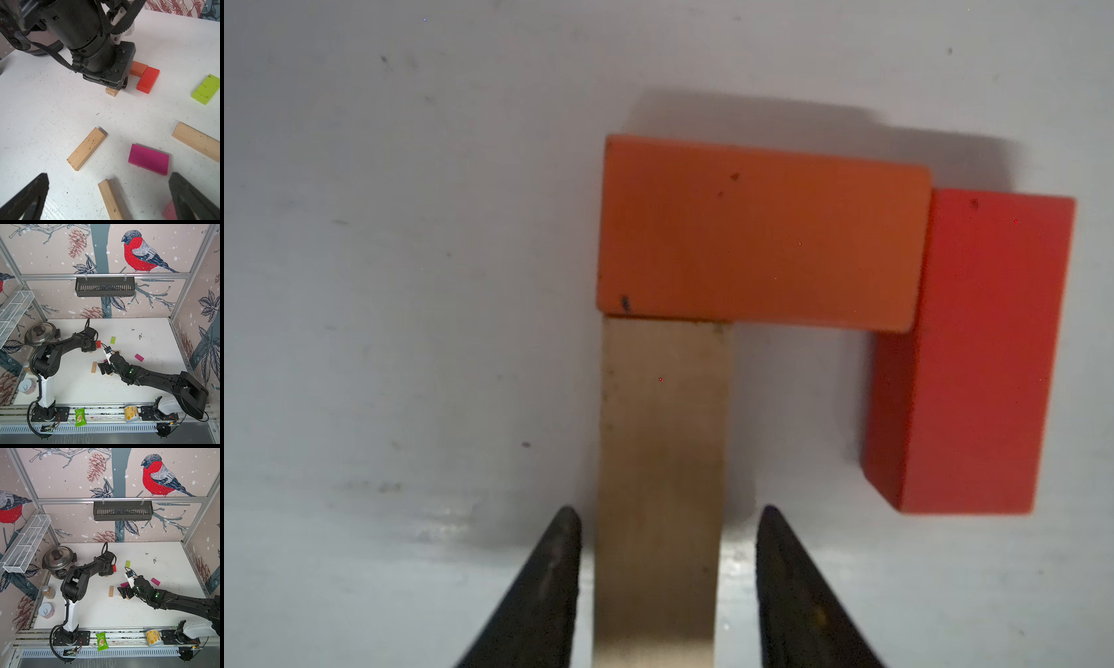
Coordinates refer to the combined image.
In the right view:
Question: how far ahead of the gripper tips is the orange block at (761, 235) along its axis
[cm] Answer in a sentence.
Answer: The approach-axis offset between the TCP and the orange block at (761, 235) is 1.2 centimetres.

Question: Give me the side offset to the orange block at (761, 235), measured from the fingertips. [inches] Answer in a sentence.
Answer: Taken left-right from the claw, the orange block at (761, 235) is located 0.7 inches to the right.

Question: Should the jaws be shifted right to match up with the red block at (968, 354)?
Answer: Yes.

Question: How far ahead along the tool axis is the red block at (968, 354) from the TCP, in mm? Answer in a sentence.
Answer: The along-axis distance from the fingertips to the red block at (968, 354) works out to 7 millimetres.

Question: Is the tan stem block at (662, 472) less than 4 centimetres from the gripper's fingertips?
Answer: Yes.

